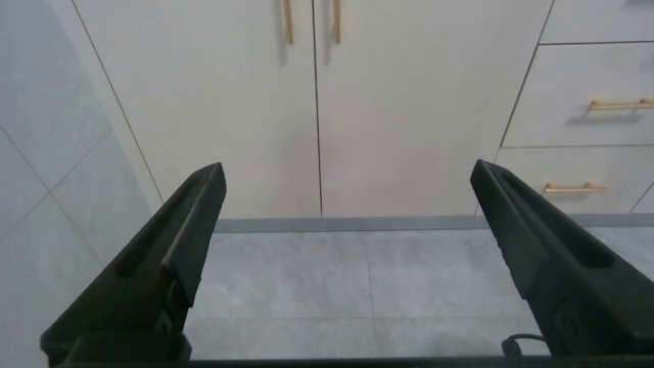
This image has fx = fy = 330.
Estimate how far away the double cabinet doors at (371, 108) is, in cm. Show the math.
Real size ≈ 82.1 cm
Edge pixels: (124, 108), (511, 108)
Size in the image = 511 - 124 = 387 px
Depth = focal length * real size / size in the image = 330 * 82.1 / 387 = 70.0 cm
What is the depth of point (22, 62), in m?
0.499
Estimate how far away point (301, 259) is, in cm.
96.8
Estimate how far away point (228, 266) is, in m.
0.951
